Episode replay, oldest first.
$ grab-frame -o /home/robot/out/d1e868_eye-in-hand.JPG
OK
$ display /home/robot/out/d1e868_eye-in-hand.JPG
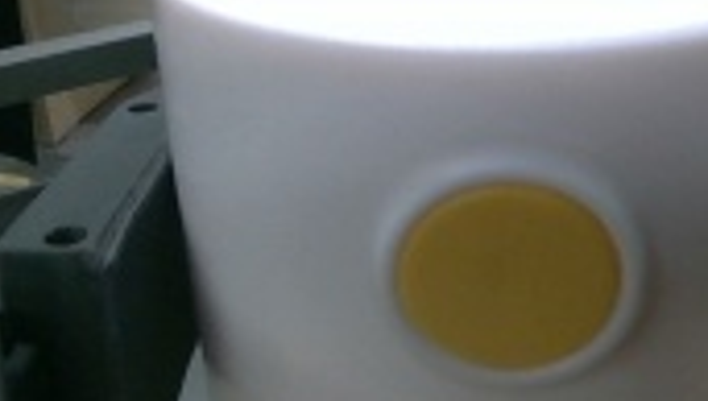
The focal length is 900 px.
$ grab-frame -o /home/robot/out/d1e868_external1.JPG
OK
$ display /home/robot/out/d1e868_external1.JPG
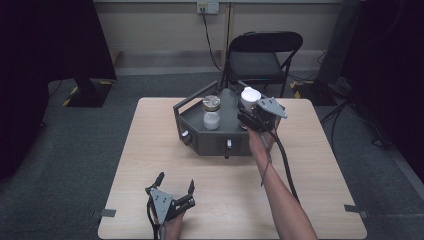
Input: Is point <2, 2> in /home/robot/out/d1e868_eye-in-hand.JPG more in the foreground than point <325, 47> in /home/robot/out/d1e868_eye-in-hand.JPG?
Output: no
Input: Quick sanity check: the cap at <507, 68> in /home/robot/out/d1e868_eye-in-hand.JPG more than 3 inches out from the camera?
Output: no
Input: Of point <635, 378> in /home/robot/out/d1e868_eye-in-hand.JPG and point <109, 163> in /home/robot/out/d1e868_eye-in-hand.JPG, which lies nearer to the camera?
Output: point <635, 378> in /home/robot/out/d1e868_eye-in-hand.JPG
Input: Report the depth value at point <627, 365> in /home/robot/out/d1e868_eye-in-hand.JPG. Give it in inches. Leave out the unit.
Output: 2.5
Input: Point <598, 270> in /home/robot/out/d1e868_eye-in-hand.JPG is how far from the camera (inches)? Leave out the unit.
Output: 2.3
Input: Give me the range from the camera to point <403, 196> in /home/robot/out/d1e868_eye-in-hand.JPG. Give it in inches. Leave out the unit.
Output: 2.3
